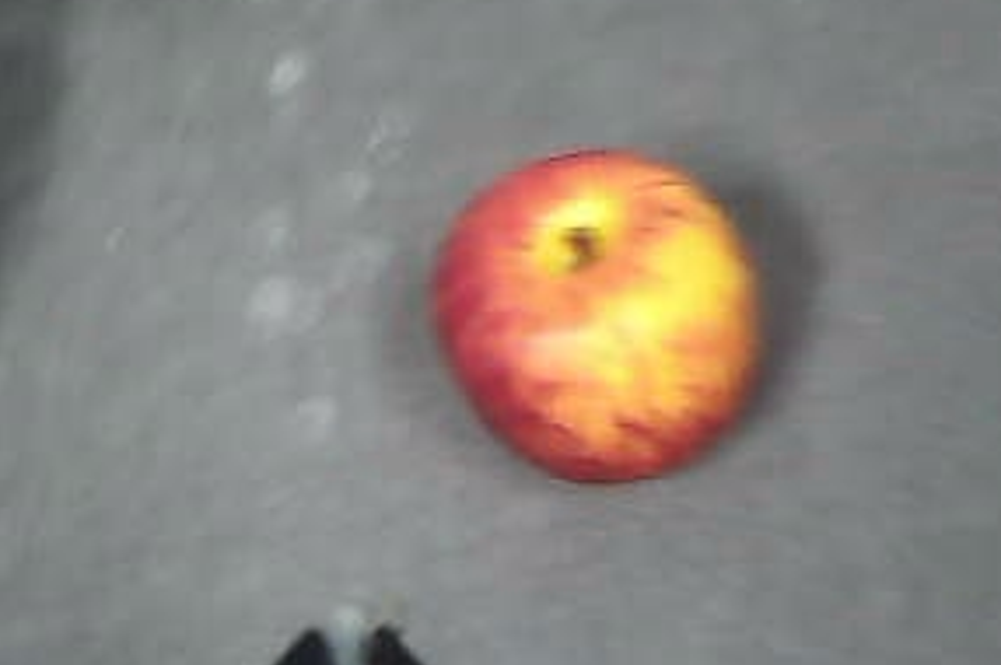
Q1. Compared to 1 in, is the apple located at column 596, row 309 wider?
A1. yes

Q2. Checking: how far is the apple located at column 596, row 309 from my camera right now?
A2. about 0.352 m

